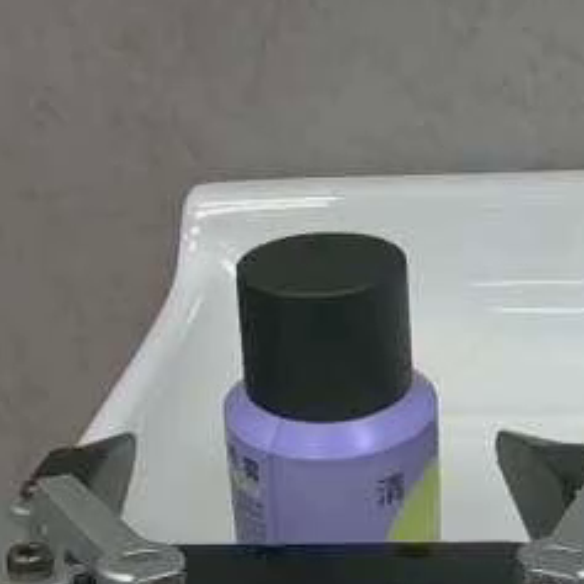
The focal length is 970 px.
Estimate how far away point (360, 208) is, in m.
0.401
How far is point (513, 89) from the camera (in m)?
0.398
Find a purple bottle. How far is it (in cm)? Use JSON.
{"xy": [328, 415], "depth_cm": 17.9}
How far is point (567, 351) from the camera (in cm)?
36.3
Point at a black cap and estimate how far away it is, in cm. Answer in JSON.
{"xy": [324, 296], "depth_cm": 17.5}
